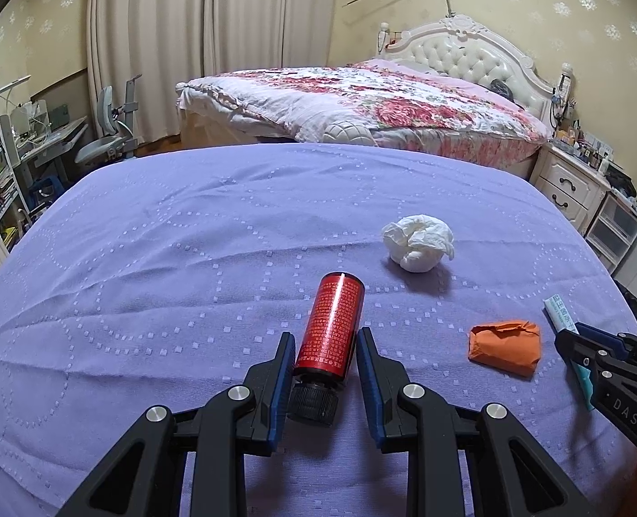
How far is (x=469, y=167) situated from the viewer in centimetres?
35.2

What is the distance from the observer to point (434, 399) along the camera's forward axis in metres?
0.067

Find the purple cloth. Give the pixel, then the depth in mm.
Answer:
(162,261), 184 mm

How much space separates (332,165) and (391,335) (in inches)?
8.78

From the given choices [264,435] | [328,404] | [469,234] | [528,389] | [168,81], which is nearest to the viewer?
[264,435]

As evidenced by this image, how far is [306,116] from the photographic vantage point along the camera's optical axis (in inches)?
19.52

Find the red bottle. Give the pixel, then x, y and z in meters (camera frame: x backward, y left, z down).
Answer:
(330, 329), at (-0.111, -0.005, 0.029)

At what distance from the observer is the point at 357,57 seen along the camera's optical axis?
253.7 cm

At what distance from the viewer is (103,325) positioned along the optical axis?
0.451 feet

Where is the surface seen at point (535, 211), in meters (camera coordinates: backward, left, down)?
(-0.275, -0.280, -0.064)

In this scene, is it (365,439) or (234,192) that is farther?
(234,192)

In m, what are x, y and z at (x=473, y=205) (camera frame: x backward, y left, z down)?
(-0.266, -0.169, -0.060)

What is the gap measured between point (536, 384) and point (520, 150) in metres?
1.381

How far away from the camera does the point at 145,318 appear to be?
0.146m

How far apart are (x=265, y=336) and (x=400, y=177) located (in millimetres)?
240

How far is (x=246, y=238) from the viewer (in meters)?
0.206

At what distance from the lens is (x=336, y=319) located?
114mm

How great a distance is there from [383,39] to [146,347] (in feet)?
10.307

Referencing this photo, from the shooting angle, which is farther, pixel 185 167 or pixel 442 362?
pixel 185 167
